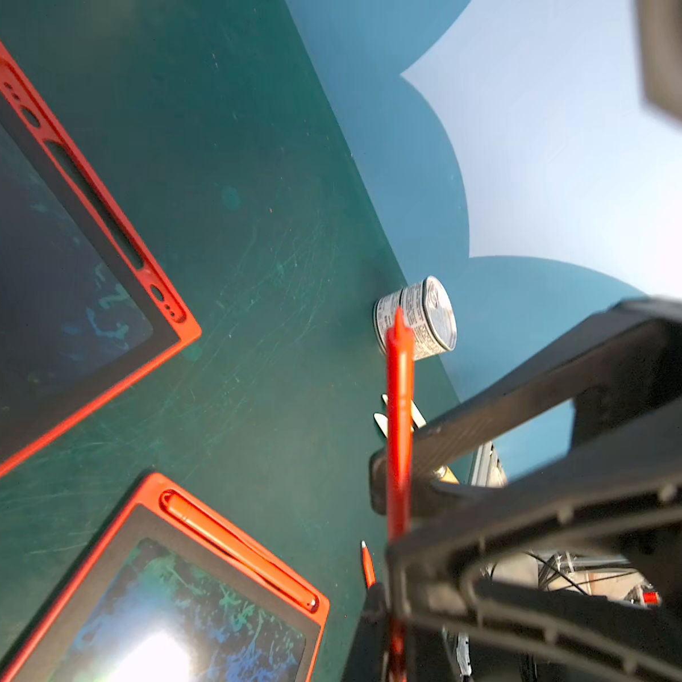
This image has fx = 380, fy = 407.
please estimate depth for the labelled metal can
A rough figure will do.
36cm from the camera.
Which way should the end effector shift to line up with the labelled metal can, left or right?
Right!
